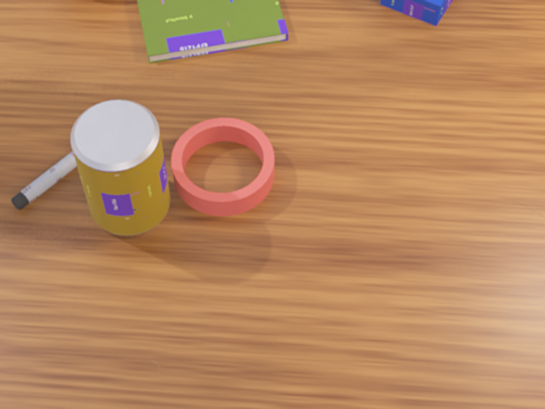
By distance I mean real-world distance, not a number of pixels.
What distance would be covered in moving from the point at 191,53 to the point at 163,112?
0.078 meters

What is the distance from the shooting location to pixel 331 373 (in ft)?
2.750

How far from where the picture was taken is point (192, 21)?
3.402 ft

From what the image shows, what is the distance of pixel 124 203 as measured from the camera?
862 millimetres

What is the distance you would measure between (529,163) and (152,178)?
35.9cm

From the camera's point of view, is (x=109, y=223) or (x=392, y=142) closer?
(x=109, y=223)

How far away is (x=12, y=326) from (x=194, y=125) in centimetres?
24.8

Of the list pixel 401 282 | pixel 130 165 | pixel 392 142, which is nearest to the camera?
pixel 130 165

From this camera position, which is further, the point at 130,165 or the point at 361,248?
the point at 361,248

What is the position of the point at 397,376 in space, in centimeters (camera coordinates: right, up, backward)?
(10.3, -14.2, -83.7)

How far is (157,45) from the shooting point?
3.345 feet

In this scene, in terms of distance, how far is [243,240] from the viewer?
90.8 centimetres

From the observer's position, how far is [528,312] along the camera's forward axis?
2.849 ft

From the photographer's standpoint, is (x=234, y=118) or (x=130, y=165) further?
(x=234, y=118)

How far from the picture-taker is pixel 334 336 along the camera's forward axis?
856 mm

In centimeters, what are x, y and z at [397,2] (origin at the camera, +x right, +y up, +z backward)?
(13.0, 20.9, -104.9)

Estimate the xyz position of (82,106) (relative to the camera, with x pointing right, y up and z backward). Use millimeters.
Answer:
(-187, 97, -993)

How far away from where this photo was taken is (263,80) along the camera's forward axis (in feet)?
3.312

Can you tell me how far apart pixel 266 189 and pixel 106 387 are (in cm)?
22.9

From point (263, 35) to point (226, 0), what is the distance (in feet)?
0.206

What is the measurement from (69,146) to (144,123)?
0.152m

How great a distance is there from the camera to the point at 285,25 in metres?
1.035

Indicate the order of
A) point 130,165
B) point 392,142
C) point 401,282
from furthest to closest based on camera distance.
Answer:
point 392,142 > point 401,282 > point 130,165
